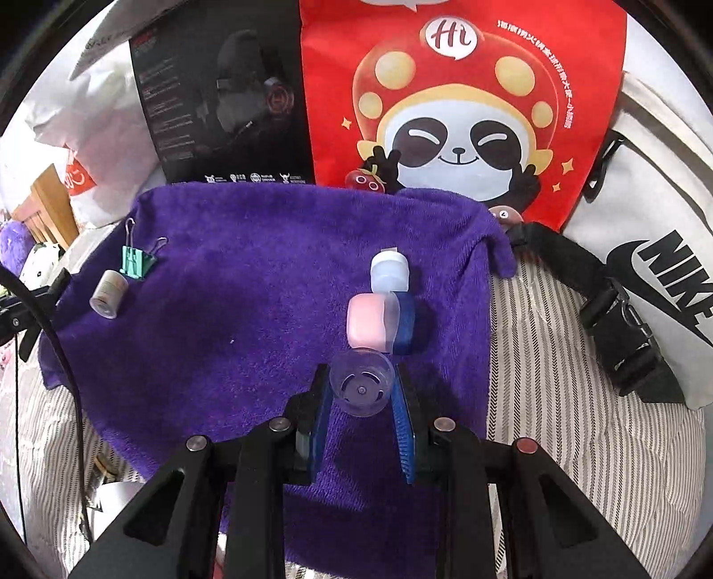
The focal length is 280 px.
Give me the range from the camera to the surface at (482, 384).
~0.106 m.
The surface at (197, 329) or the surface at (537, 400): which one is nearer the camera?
The surface at (537, 400).
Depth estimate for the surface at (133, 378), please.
~0.132 m.
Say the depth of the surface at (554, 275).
~0.188 m.
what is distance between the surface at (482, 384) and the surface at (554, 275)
~0.149 m.
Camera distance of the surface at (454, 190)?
~0.188 m.
